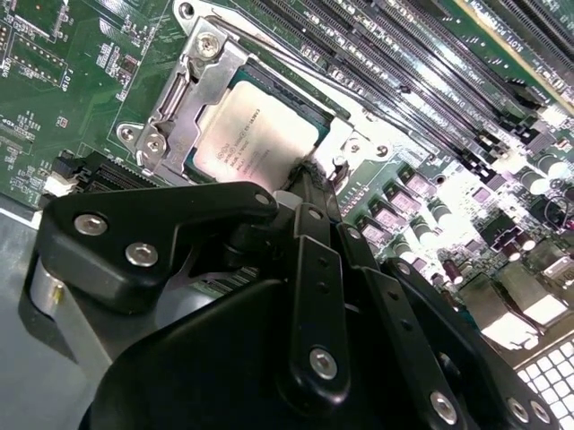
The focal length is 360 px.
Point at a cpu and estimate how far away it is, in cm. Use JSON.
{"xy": [256, 134], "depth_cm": 14.4}
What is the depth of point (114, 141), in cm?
15.5
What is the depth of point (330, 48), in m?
0.133
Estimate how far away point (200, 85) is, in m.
0.136
